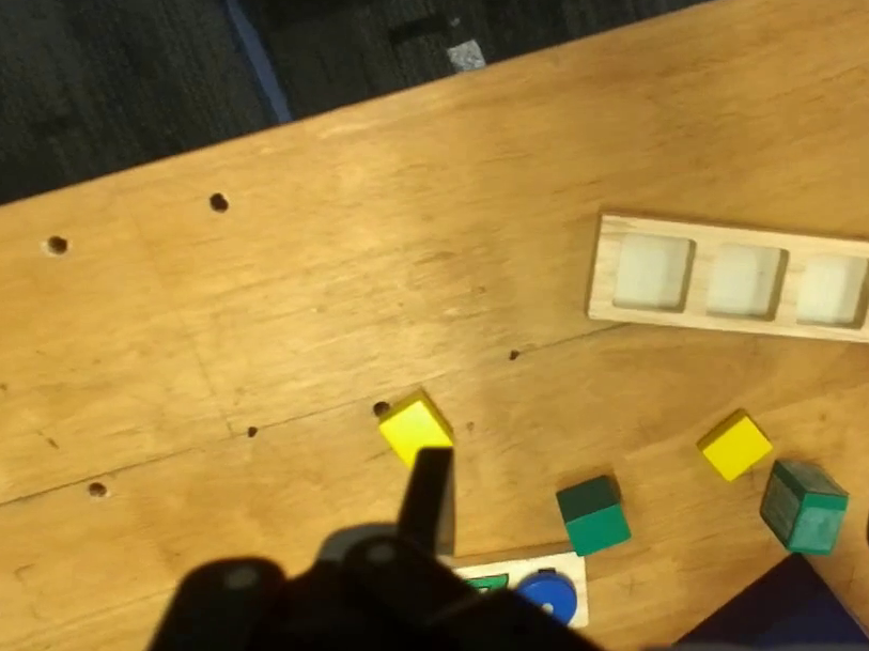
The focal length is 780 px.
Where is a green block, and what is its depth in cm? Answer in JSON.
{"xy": [590, 500], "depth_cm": 43.3}
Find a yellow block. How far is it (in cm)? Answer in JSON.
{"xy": [415, 429], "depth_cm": 41.1}
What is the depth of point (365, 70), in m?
1.20
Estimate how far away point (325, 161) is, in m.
0.38
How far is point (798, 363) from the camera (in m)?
0.44
